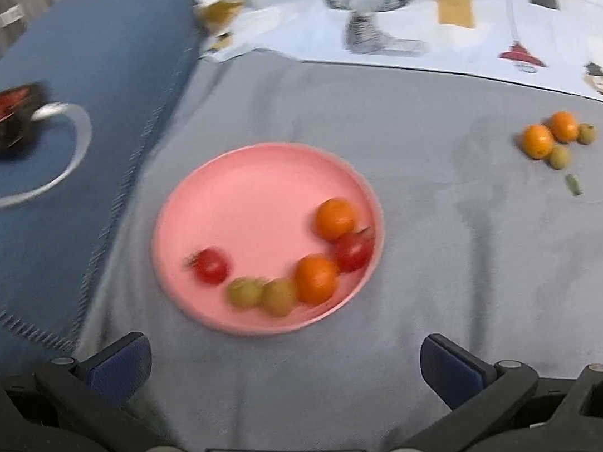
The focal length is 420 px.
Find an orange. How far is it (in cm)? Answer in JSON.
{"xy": [316, 273], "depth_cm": 31.9}
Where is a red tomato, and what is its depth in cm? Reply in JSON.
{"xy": [353, 250], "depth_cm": 33.4}
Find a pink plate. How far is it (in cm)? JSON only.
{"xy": [251, 202], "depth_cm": 39.3}
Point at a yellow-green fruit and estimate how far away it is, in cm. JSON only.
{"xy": [560, 155], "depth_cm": 39.1}
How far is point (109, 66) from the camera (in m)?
0.361
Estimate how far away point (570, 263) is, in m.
0.331
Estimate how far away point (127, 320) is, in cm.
32.4
